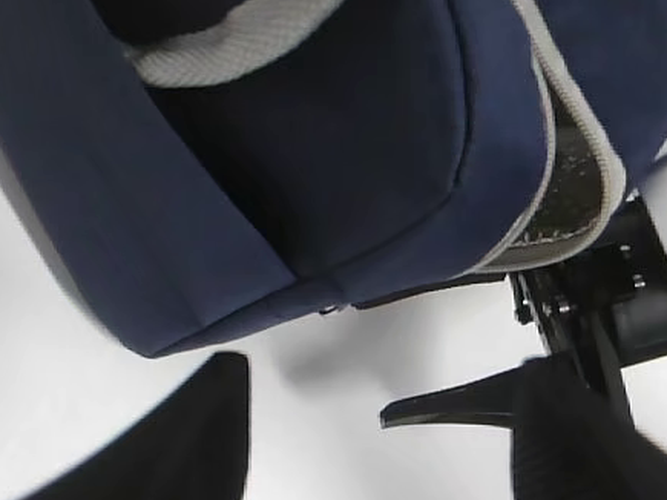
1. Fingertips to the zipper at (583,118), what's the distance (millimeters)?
143 mm away.
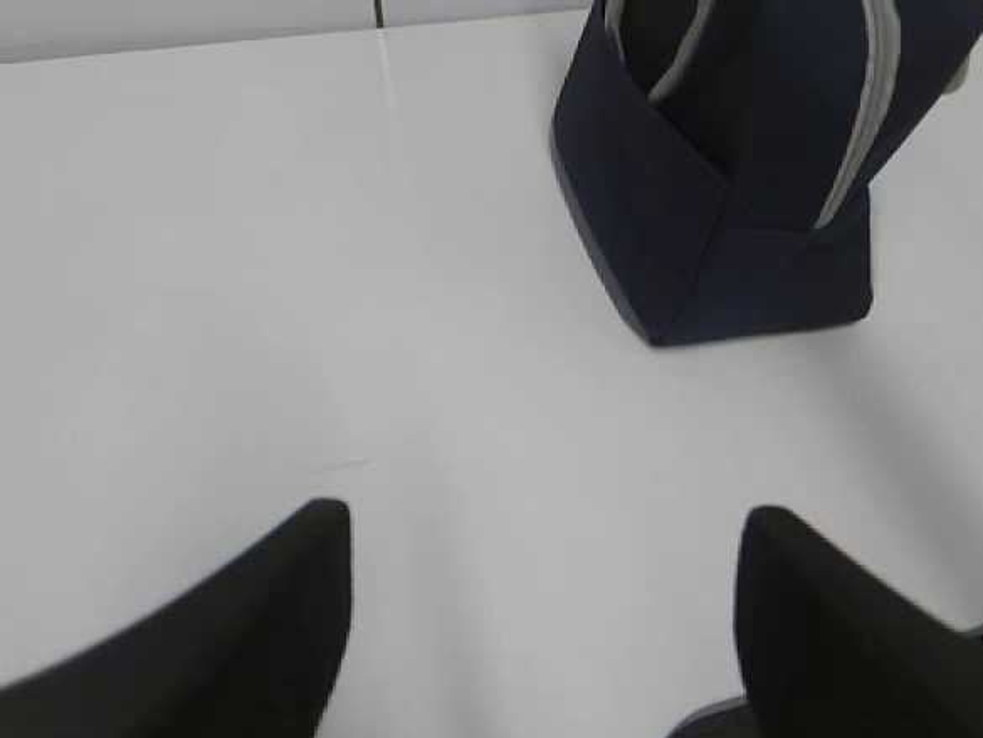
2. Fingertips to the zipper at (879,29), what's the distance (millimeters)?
333 mm away.
